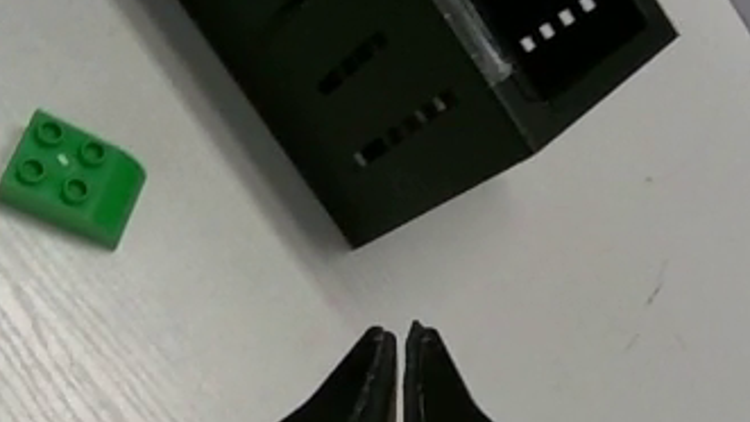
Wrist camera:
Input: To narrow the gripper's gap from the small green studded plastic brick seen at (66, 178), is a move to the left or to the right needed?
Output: Left.
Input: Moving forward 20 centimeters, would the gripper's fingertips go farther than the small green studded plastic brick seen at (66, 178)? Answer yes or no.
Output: Yes.
